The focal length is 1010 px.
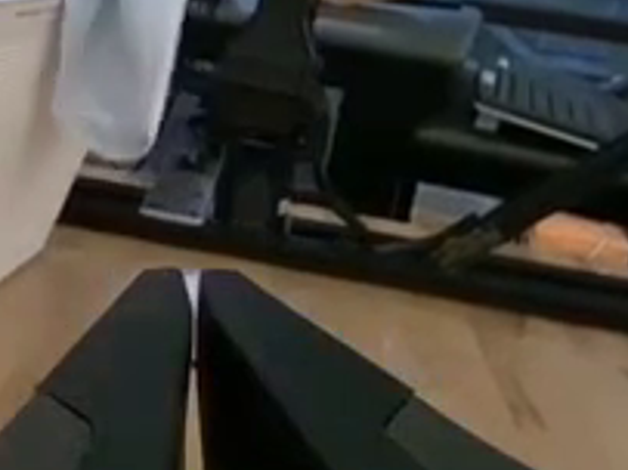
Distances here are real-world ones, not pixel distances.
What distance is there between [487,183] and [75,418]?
38.97 inches

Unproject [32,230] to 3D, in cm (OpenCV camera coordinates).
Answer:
(-17.9, -0.2, 62.4)

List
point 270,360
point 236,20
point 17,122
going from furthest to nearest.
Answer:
1. point 236,20
2. point 17,122
3. point 270,360

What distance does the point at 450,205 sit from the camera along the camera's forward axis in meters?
1.055

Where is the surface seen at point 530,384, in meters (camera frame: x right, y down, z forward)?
(0.128, 0.092, 0.684)

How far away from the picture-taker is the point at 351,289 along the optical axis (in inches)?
30.22

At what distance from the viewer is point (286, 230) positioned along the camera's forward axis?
0.794 meters

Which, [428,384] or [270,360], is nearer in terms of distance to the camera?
[270,360]

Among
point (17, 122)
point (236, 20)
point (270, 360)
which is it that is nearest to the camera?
point (270, 360)

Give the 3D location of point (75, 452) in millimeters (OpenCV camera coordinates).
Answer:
(-16, 14, 65)

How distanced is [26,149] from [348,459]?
20.50 inches

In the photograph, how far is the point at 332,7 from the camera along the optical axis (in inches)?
43.97

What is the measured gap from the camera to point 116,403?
0.240 ft

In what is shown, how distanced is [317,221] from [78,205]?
19.0cm

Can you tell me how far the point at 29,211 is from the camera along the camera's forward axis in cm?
60.4

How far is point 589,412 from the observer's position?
66.6cm

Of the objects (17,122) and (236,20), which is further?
(236,20)

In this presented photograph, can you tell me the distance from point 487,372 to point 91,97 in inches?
12.28

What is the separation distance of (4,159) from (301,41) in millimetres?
262

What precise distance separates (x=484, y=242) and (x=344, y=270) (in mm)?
119

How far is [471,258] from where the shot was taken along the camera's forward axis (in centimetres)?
82.6

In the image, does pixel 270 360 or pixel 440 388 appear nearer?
pixel 270 360

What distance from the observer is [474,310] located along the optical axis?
2.576ft
